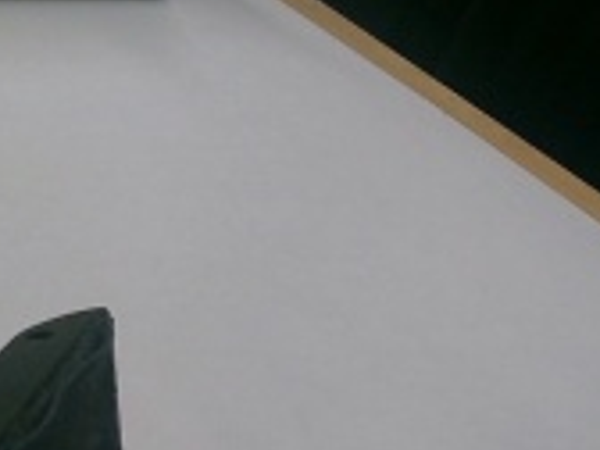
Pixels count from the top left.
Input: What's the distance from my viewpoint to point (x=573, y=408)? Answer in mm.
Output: Around 279 millimetres
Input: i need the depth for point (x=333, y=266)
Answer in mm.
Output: Around 296 millimetres
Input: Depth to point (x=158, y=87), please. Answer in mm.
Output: Around 362 millimetres
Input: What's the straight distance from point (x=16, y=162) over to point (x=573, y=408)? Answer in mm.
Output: Around 219 millimetres
